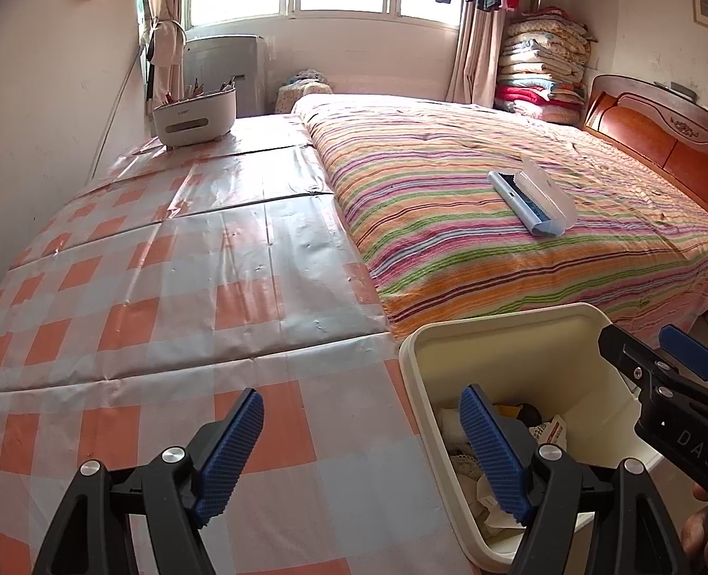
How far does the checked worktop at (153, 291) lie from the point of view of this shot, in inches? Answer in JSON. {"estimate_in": 10.1}
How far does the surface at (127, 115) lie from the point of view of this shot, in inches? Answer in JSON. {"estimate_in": 38.2}
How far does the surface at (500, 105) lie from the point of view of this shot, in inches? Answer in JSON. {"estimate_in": 85.1}
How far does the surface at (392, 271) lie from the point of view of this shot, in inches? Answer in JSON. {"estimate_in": 12.5}
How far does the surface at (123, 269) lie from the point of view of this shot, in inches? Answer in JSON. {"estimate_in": 11.1}
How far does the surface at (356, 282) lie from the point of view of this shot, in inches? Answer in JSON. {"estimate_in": 10.6}
